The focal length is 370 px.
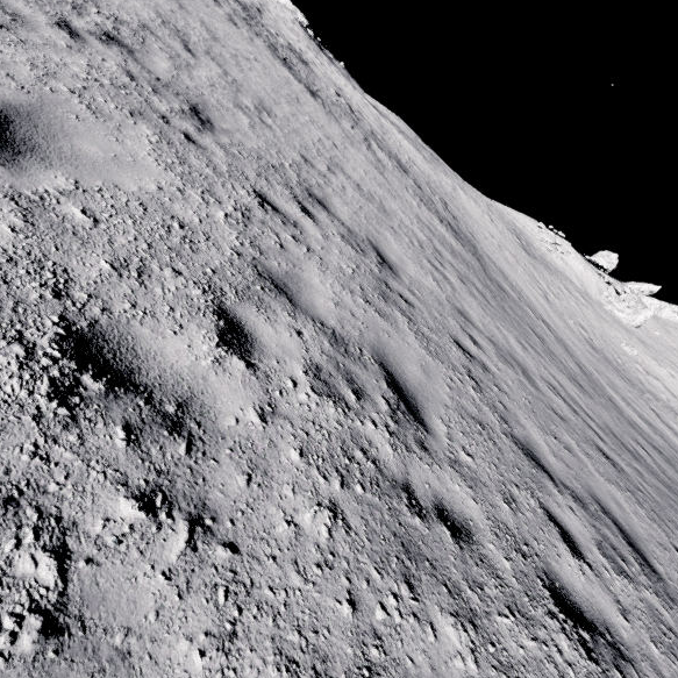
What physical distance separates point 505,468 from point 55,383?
434 centimetres

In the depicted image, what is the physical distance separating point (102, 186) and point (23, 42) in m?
2.66

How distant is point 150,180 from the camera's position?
151 inches

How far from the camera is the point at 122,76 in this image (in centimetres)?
541

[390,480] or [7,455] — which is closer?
[7,455]

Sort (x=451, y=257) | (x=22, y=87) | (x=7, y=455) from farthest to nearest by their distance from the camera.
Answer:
(x=451, y=257) > (x=22, y=87) > (x=7, y=455)

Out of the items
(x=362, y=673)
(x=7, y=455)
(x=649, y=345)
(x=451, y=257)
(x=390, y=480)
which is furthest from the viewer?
(x=649, y=345)

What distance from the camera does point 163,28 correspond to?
28.3 ft

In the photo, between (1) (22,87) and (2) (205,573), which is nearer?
(2) (205,573)

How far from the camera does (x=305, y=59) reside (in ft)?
71.6

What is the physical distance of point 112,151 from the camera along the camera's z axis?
3754mm

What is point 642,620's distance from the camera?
150 inches

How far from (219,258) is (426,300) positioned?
476cm

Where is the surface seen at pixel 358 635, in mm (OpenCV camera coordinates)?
(99, 1508, 1861)

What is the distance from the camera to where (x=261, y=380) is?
277 cm

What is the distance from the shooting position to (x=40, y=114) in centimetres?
340

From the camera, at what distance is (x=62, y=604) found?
1.28m

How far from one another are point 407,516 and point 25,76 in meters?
5.44

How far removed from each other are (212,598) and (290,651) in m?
0.43

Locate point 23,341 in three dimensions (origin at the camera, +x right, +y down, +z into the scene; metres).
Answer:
(-1.61, 0.01, 1.87)

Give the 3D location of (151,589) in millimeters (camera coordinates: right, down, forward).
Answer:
(-758, 1012, 1468)

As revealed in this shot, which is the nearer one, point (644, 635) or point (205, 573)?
point (205, 573)

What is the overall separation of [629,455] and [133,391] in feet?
37.5
